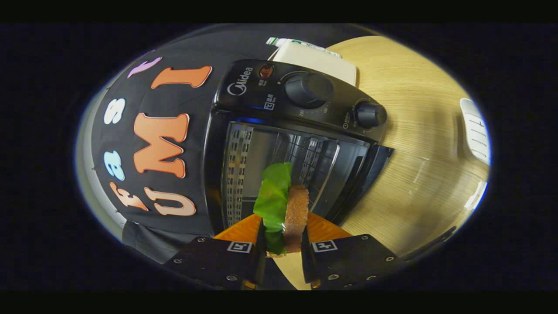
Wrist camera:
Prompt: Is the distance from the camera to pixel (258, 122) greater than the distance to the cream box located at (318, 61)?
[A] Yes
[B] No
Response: B

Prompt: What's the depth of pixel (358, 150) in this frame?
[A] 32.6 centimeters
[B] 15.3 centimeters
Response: B

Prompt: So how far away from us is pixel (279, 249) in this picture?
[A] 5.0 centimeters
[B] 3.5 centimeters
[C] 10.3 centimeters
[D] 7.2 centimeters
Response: C

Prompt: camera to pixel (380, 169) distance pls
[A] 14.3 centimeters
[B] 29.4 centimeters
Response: A

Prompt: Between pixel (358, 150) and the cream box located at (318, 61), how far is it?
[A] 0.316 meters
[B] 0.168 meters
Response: B

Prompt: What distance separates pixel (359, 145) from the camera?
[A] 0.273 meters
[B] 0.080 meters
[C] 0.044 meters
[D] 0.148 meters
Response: D

